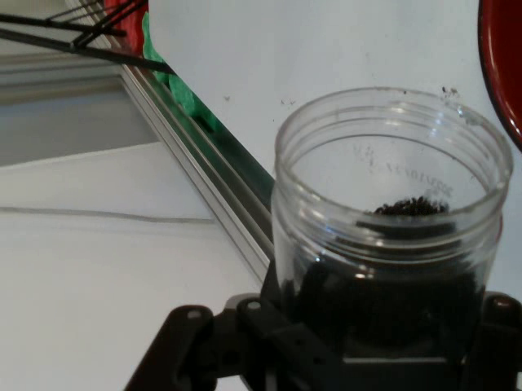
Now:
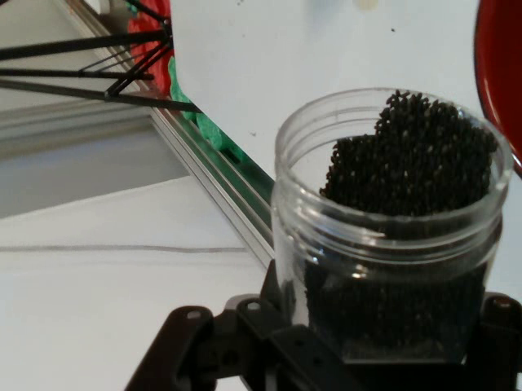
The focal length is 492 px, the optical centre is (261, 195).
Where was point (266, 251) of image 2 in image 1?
[236, 225]
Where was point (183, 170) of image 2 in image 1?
[153, 135]
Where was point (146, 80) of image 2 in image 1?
[118, 36]
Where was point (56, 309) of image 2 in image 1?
[7, 274]
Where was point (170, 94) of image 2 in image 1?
[143, 53]
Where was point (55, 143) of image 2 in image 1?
[15, 97]
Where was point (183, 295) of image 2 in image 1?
[146, 266]
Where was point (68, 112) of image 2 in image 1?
[30, 63]
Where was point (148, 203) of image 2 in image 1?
[113, 167]
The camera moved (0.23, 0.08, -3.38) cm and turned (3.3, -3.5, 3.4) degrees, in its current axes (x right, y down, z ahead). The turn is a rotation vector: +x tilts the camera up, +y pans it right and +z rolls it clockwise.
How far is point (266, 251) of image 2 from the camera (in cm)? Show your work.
Same point in image 1: (236, 225)
Lens distortion: small
Corrected for the turn = (236, 225) rotated by (-3.3, 3.5, -3.4) degrees = (269, 254)
Parallax in x = 269 - 266 = 3 px, too small to triangulate
Depth by eye ≈ 71.7 cm
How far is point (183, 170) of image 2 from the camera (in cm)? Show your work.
Same point in image 1: (153, 135)
Lens distortion: small
Corrected for the turn = (153, 135) rotated by (-3.3, 3.5, -3.4) degrees = (182, 170)
Parallax in x = 182 - 183 = -1 px, too small to triangulate
Depth by eye ≈ 101.4 cm
